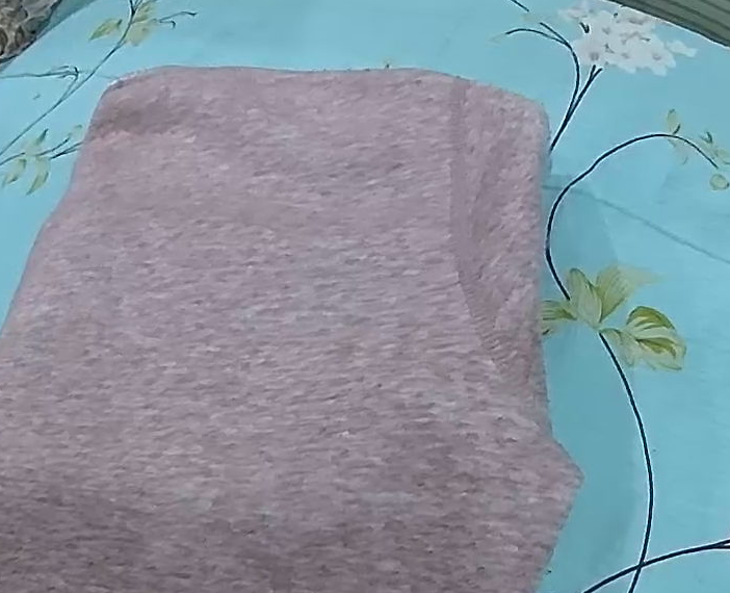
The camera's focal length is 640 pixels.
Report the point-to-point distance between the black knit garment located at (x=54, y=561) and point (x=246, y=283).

Can't see any black knit garment.

